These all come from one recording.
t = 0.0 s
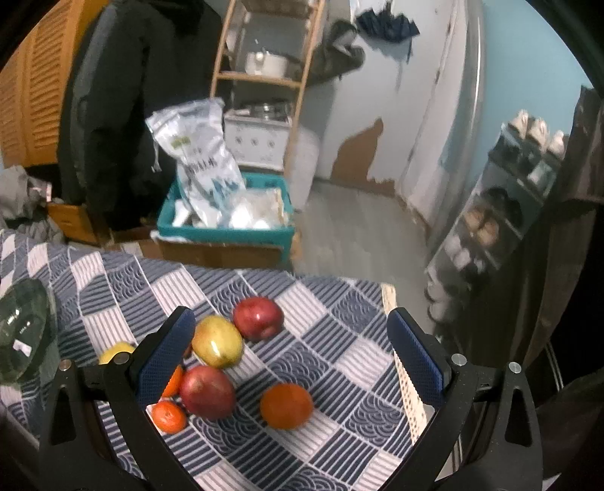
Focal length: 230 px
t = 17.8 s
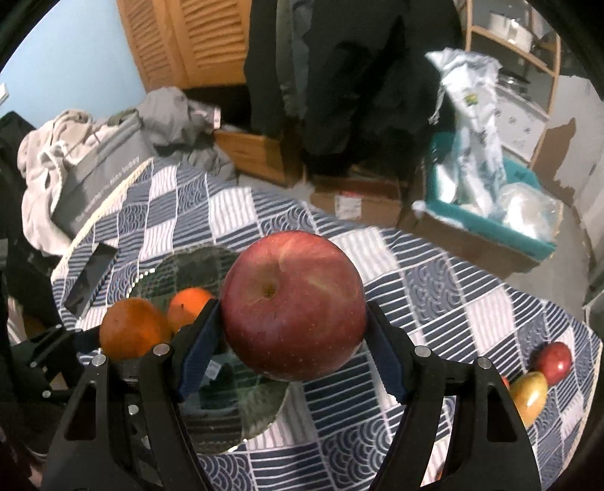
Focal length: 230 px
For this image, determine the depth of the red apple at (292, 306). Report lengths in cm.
8.7 cm
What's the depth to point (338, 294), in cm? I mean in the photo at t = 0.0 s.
41.8 cm
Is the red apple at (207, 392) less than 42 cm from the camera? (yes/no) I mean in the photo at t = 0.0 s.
Yes
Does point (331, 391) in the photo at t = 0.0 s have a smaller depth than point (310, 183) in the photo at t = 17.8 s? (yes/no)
Yes
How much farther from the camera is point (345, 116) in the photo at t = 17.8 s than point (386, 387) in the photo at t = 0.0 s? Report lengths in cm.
14.6 cm
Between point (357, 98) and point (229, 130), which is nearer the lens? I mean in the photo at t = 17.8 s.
Point (357, 98)
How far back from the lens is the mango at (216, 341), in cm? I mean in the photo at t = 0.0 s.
27.4 cm
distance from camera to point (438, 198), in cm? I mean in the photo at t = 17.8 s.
35.4 cm
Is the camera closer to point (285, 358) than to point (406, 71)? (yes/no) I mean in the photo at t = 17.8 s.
Yes
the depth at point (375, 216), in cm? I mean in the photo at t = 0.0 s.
148.5 cm
